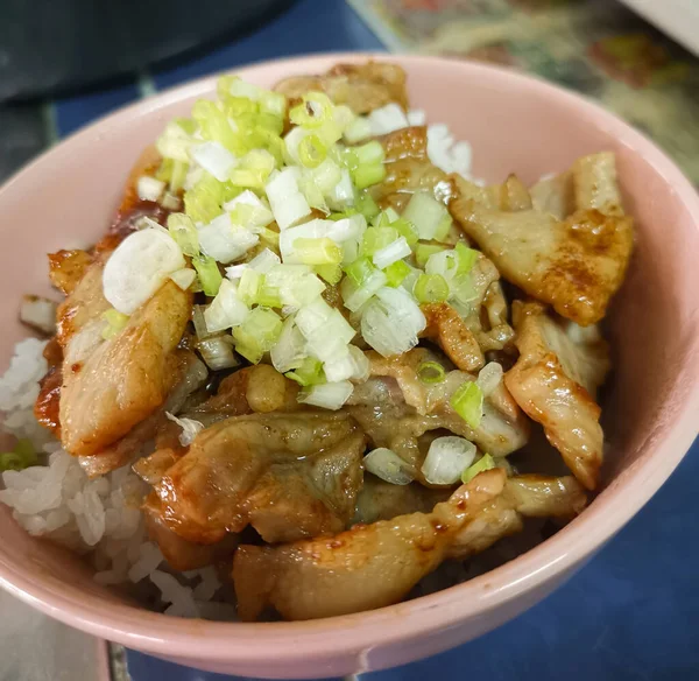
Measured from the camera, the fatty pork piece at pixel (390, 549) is 17.5 cm away.
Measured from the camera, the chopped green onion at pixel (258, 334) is 18.9 cm away.
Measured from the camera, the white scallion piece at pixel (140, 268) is 19.6 cm away.
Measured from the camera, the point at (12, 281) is 23.0 cm away.
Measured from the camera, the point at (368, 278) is 19.1 cm away.
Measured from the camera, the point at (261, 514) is 17.6 cm away.
